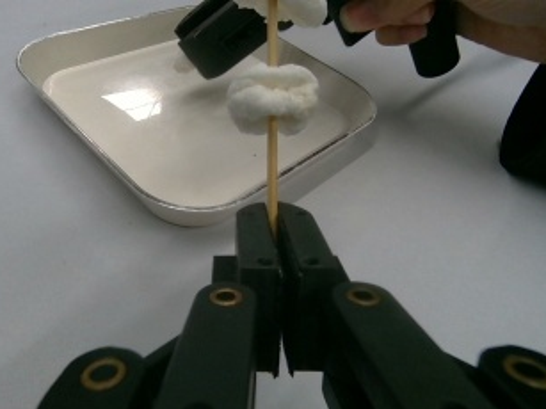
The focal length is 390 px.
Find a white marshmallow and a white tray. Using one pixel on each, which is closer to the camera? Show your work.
White marshmallow: pixel (274, 91), depth ≈ 8.4 cm
White tray: pixel (144, 111), depth ≈ 20.5 cm
Compare the depths: 8.4 < 20.5
Closer to the camera: white marshmallow
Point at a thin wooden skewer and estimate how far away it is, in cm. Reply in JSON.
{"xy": [273, 123], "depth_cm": 8.8}
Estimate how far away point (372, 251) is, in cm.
16.7
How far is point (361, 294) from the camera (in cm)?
6.8
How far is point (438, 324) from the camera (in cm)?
14.8
